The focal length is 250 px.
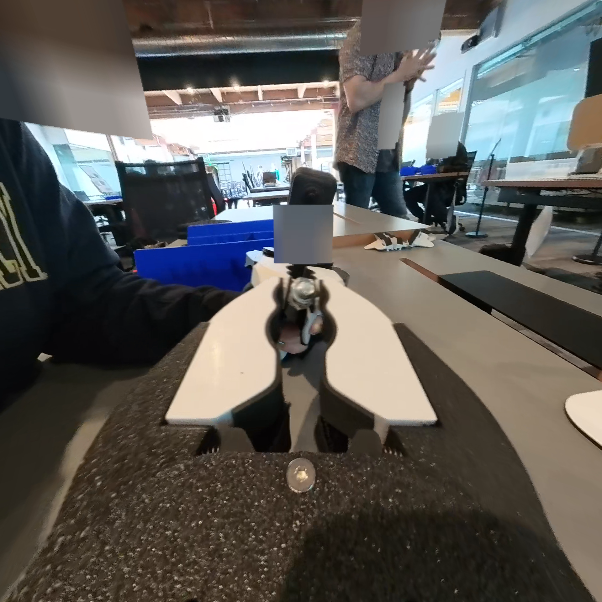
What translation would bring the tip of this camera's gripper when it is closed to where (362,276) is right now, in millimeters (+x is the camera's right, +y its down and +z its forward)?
(117, -36, 340)

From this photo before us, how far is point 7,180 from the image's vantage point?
212 millimetres

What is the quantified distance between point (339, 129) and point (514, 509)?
70.84 inches

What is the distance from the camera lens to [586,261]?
217.0 centimetres

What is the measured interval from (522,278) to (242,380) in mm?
525

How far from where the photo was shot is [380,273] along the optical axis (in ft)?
1.611

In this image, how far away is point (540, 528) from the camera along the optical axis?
45mm

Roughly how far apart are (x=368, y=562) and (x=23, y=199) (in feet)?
1.124

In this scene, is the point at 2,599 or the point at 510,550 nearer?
the point at 510,550

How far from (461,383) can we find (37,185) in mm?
368

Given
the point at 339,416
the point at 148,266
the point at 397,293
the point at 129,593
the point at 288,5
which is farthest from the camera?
the point at 288,5

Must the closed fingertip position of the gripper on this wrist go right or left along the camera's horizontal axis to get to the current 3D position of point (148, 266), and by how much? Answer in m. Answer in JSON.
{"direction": "left", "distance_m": 0.220}

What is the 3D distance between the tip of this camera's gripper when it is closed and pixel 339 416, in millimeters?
85

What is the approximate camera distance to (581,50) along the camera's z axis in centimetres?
302.5

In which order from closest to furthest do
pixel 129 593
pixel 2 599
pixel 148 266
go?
pixel 129 593
pixel 2 599
pixel 148 266

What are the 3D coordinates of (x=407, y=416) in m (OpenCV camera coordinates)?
(0.026, 0.029, 0.062)

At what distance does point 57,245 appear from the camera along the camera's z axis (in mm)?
252

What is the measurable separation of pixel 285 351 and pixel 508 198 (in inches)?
84.72

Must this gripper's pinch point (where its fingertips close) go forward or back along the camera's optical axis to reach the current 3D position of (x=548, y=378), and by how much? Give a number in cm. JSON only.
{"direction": "forward", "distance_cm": 8.3}

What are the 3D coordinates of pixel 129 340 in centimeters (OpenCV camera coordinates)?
(-17.7, 4.1, 26.1)

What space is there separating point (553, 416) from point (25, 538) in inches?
14.07

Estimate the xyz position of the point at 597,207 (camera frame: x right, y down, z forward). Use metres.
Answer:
(1.430, -0.453, 1.218)

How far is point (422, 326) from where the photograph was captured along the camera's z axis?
31.5 centimetres

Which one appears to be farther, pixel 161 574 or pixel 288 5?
pixel 288 5

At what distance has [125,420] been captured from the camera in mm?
62

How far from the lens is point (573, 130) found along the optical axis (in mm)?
1357

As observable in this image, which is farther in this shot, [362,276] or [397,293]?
[362,276]
